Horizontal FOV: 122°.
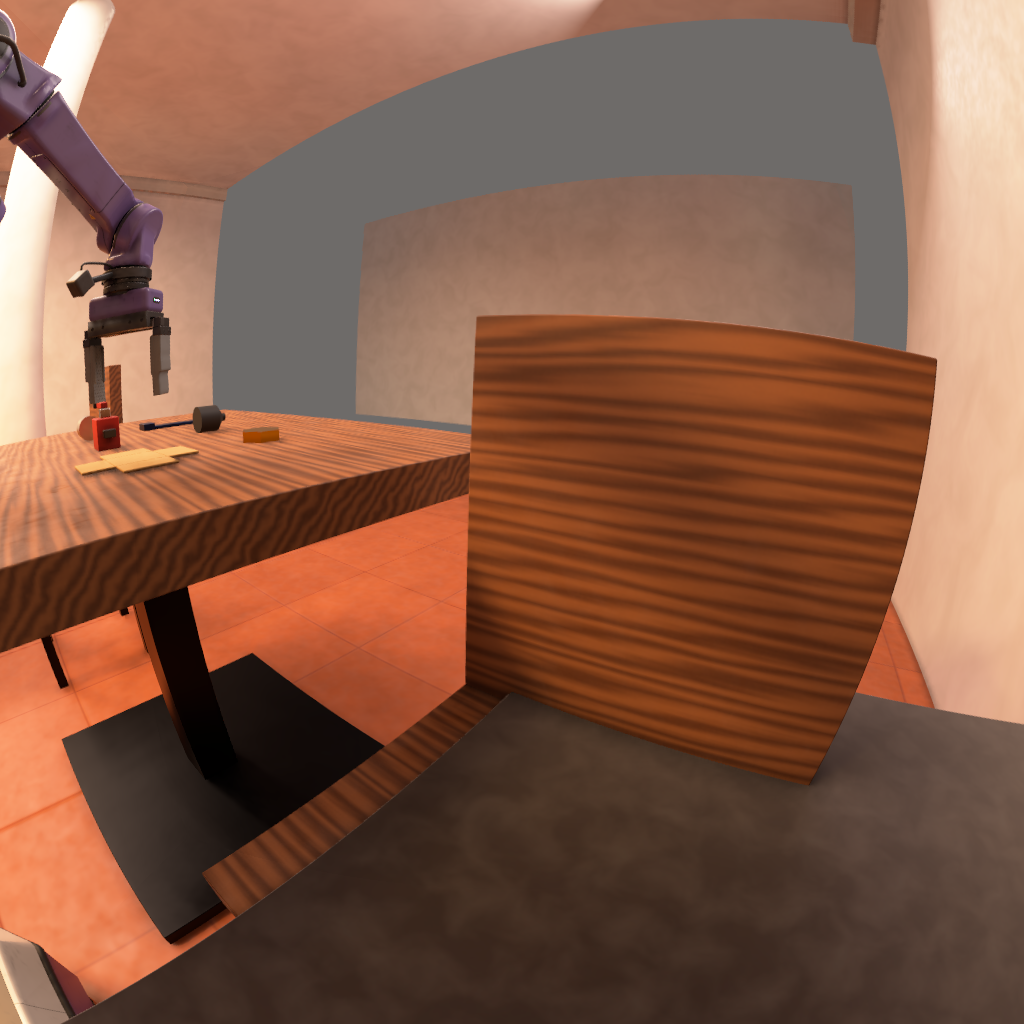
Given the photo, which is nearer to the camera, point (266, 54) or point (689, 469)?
point (689, 469)

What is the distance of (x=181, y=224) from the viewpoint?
5015 millimetres

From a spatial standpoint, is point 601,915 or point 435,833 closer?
point 601,915

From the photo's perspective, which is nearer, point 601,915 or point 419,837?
point 601,915

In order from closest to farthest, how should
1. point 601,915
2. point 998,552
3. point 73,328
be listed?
1. point 601,915
2. point 998,552
3. point 73,328

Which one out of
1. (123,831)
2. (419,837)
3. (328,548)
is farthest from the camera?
(328,548)

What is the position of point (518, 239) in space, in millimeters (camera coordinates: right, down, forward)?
(102, -4265, 6693)

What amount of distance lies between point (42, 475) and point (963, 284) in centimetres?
279.8

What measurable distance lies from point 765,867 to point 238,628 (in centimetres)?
172.9

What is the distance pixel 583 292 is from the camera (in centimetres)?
639.7

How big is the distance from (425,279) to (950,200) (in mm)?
7940

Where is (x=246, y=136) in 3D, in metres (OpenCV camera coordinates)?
(-3.201, -4.527, 3.902)

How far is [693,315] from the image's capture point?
5690 mm

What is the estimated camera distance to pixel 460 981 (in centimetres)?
21.4

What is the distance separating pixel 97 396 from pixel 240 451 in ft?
0.743

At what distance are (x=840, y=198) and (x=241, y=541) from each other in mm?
7118

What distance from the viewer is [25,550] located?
8.73 inches

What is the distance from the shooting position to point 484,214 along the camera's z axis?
6.873 m

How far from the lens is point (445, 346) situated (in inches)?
308.65

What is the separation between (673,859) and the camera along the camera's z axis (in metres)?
0.321

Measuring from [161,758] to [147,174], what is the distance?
7.511m

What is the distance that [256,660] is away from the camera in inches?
51.58

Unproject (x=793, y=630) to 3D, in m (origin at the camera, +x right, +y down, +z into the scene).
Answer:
(0.254, 0.107, 0.373)
